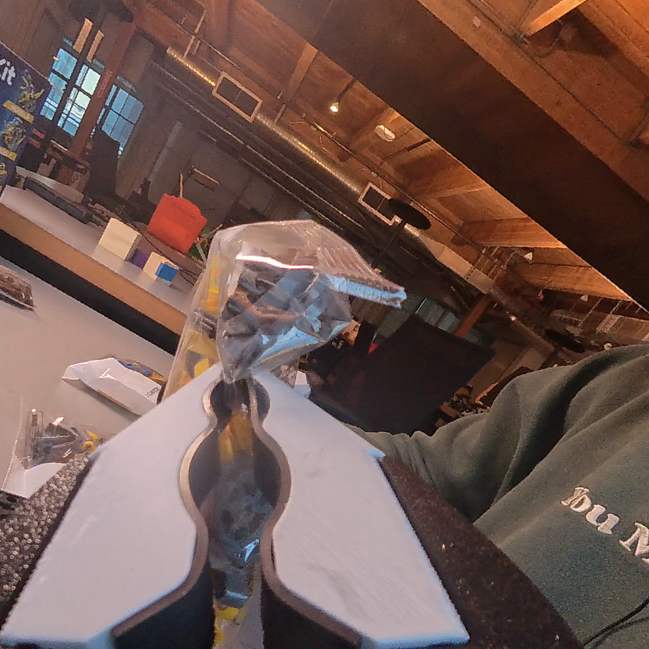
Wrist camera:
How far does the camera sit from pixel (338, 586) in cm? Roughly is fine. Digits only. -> 7
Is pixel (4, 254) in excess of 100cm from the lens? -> No
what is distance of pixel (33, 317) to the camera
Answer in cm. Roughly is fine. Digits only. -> 49
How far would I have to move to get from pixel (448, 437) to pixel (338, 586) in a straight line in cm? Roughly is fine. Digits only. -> 45
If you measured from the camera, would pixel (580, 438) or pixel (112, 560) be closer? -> pixel (112, 560)
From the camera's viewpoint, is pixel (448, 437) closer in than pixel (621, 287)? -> Yes
